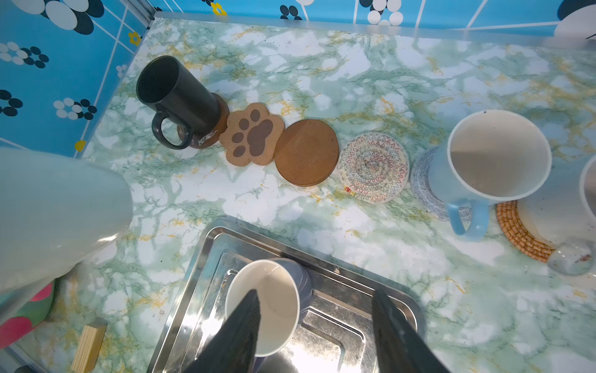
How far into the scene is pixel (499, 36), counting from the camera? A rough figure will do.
35cm
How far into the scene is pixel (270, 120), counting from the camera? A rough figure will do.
38cm
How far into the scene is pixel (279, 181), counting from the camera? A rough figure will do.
35cm
